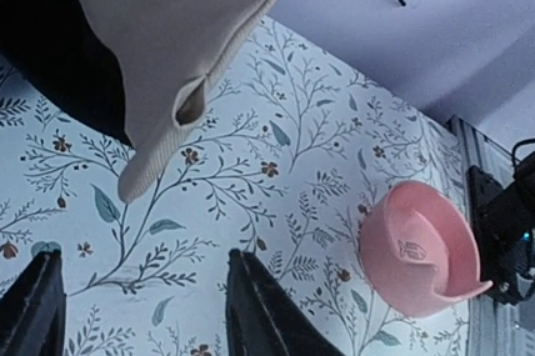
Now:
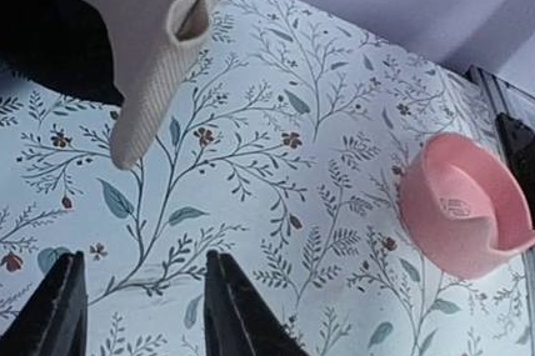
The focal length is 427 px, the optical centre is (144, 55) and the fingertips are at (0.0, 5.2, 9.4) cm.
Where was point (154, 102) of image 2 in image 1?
[156, 163]
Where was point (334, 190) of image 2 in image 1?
[301, 220]
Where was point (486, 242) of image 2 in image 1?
[431, 288]
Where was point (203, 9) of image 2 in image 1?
[201, 94]
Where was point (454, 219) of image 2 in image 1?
[406, 261]
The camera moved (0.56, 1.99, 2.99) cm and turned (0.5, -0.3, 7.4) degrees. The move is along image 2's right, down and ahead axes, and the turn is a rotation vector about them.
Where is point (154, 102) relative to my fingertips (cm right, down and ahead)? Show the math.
In image 1: (156, 163)
Lens distortion: small
Without the rotation = (156, 163) rotated by (-0.5, 0.3, -7.4) degrees = (172, 164)
Parallax in y = 164 - 102 = 62 px
Pixels from centre = 164 - 55 = 109 px
Depth = (focal length * move down - pixels from centre * move ahead) / parallax = (427 * 1.99 - 109 * 2.99) / 62 = (849.73 - 325.91) / 62 = 523.82 / 62 = 8.4 cm
Right of the camera = (x - centre x) * depth / focal length = (154 - 144) * 8.4 / 427 = 0.2 cm
Down from the camera = (y - centre y) * depth / focal length = (102 - 55) * 8.4 / 427 = 0.9 cm
From the fingertips = (right, down, depth) - fingertips = (0.2, 0.9, 8.4) - (0.0, 5.2, 9.4) = (0.2, -4.3, -1.0) cm
Would the fingertips close on that exact spot? no
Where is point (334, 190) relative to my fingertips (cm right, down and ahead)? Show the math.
In image 1: (301, 220)
Lens distortion: too large to triangulate
Depth by eye: about 28.9 cm
Right of the camera: about 14.3 cm
Down from the camera: about 10.1 cm
From the fingertips = (right, down, depth) - fingertips = (14.3, 10.1, 28.9) - (0.0, 5.2, 9.4) = (14.3, 4.9, 19.5) cm
Would the fingertips close on that exact spot? no
